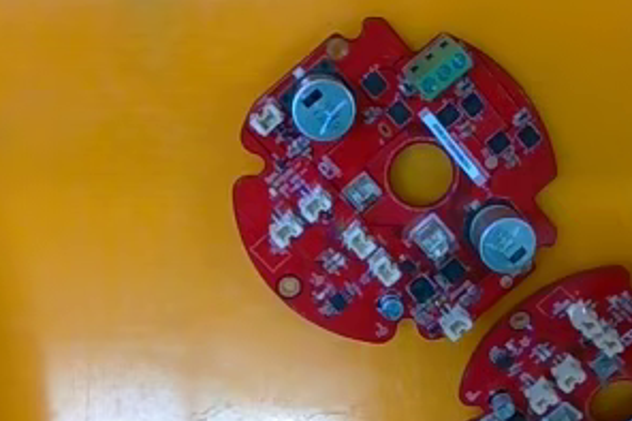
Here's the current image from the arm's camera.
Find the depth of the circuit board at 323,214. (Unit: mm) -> About 237 millimeters.
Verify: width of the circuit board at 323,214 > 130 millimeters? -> No
